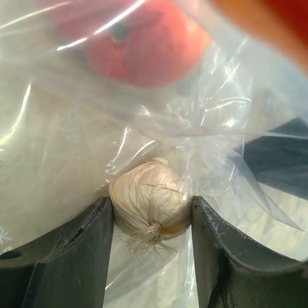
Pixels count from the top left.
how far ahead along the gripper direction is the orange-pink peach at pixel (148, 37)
Roughly 8.5 cm.
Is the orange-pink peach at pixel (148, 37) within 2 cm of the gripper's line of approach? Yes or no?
No.
